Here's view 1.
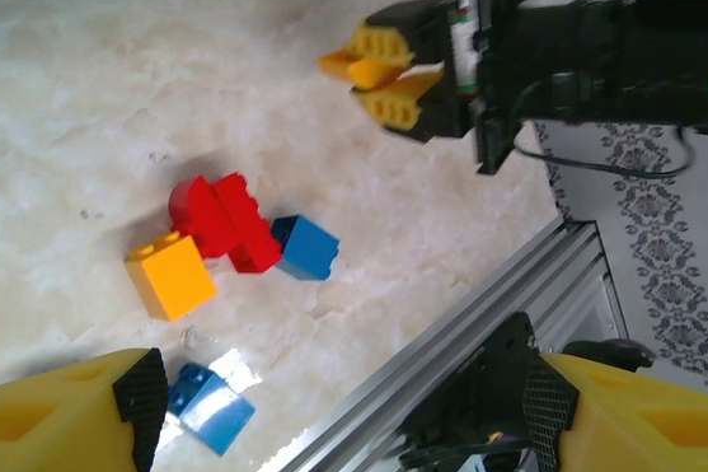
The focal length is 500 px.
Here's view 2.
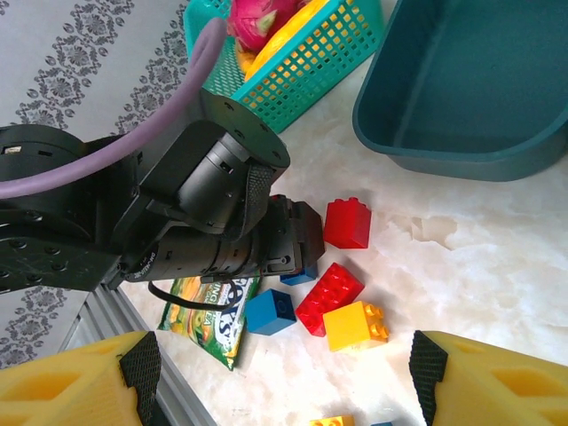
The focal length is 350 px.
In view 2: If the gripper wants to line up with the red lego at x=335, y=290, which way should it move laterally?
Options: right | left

right

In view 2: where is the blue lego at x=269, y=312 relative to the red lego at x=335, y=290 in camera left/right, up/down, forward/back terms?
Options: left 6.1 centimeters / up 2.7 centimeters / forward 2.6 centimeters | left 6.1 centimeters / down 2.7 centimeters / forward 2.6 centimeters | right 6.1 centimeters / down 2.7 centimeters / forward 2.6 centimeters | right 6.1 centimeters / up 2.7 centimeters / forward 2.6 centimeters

left 6.1 centimeters / down 2.7 centimeters / forward 2.6 centimeters

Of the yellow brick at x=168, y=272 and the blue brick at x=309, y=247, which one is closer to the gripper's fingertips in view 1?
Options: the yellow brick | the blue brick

the yellow brick

